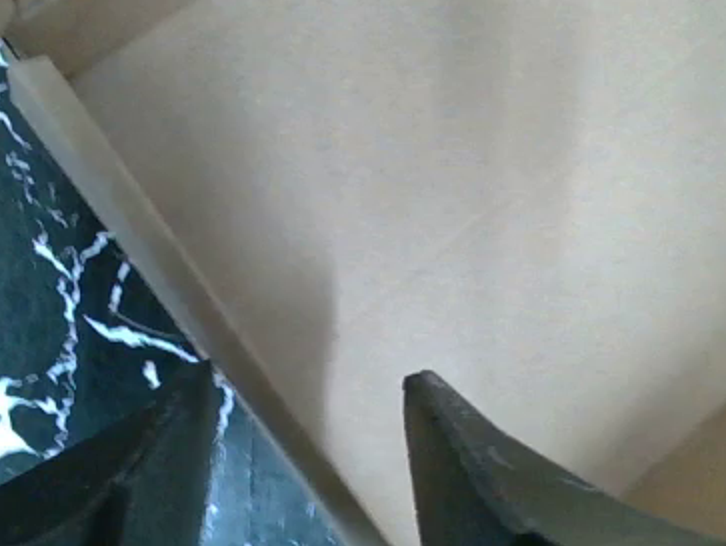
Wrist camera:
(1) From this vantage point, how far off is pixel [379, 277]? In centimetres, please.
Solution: 18.9 cm.
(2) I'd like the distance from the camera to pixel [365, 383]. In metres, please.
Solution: 0.191 m.
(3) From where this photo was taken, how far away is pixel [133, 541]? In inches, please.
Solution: 3.3 in.
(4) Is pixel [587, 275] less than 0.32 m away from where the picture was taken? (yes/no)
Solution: Yes.
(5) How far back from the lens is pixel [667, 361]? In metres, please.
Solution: 0.229 m.
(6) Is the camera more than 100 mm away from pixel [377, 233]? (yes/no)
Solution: Yes.
